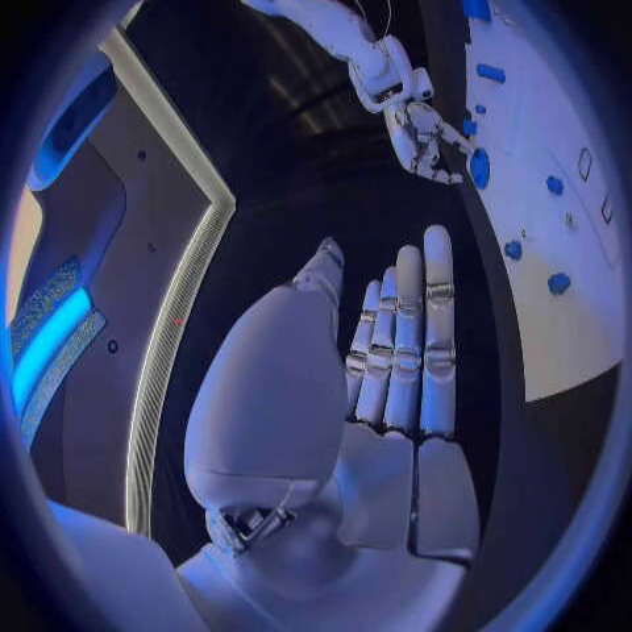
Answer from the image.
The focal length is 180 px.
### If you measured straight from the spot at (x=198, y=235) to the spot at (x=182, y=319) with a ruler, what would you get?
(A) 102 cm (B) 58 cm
(B)

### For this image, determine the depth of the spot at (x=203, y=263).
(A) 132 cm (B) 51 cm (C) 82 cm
(A)

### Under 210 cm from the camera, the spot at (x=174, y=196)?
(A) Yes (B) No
(A)

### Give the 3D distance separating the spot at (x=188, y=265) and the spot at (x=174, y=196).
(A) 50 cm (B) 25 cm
(A)

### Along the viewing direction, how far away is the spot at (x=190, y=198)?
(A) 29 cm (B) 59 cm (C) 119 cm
(C)

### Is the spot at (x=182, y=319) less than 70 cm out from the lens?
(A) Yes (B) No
(B)

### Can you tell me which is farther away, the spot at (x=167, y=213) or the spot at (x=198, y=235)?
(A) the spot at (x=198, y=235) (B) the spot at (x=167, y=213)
(A)

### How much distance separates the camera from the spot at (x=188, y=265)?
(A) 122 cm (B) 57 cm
(A)

